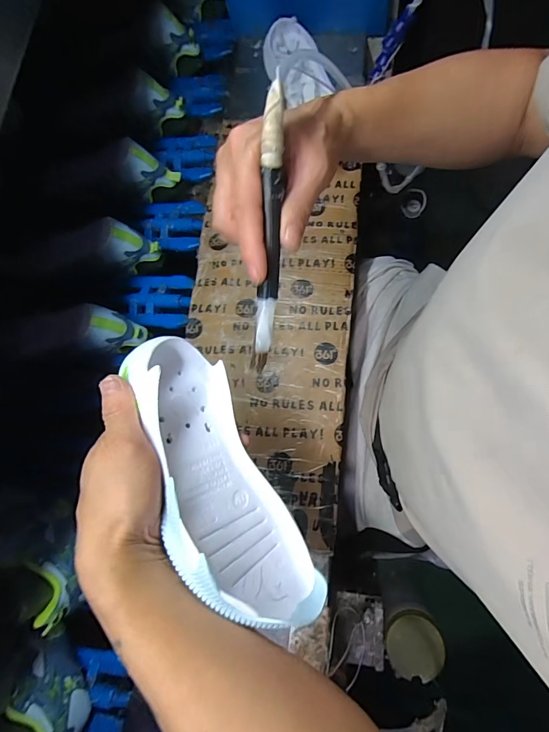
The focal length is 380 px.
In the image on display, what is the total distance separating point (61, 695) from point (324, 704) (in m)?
0.451

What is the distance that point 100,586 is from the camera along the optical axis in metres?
0.242

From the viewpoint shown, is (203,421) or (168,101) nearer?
(203,421)

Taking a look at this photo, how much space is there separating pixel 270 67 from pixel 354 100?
479mm

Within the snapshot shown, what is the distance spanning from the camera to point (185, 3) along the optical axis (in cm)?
74.6

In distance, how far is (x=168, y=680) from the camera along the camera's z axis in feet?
0.748

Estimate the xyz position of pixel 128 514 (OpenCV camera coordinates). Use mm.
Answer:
(-89, 91, 249)

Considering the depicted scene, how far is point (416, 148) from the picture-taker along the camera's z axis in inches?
12.40

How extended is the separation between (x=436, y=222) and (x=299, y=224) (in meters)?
0.934

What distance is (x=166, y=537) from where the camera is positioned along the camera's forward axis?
0.890 ft

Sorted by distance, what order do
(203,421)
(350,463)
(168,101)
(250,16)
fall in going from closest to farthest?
(203,421), (350,463), (168,101), (250,16)

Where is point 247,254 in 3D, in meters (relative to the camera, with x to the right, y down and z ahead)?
(-0.016, -0.073, 0.243)

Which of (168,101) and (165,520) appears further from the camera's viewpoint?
(168,101)

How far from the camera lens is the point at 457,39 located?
50.4 centimetres

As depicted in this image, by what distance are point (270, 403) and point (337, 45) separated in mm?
620

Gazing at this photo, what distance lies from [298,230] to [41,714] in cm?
62.3

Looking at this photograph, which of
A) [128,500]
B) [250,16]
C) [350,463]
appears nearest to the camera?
[128,500]

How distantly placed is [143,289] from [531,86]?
0.583 meters

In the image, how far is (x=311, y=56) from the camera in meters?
0.616

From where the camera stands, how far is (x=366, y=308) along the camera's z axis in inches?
24.52

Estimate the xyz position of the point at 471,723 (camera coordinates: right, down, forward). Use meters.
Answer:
(0.242, 0.432, 0.455)

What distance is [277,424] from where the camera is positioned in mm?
534

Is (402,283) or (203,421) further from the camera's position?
(402,283)
